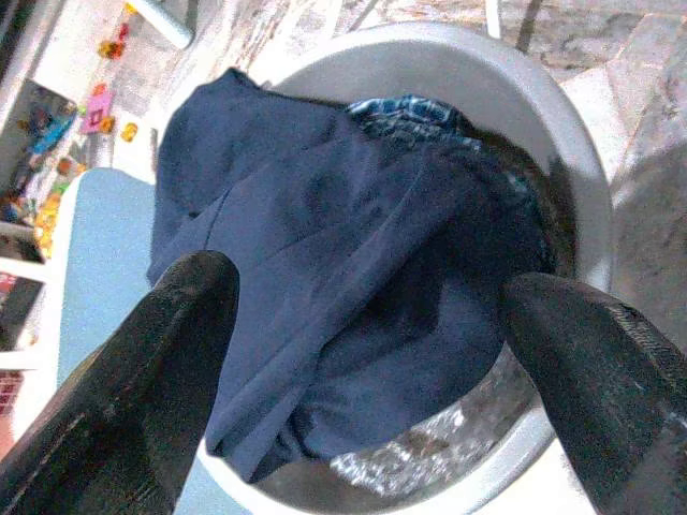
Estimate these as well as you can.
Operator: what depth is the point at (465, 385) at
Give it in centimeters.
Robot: 17.5 centimeters
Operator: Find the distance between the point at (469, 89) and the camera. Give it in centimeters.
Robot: 29.5 centimeters
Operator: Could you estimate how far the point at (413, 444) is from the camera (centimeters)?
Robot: 24.8 centimeters
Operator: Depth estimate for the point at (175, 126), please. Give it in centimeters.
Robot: 31.9 centimeters
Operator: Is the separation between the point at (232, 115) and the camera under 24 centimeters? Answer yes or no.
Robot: No
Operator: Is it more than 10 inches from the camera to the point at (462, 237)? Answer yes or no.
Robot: No
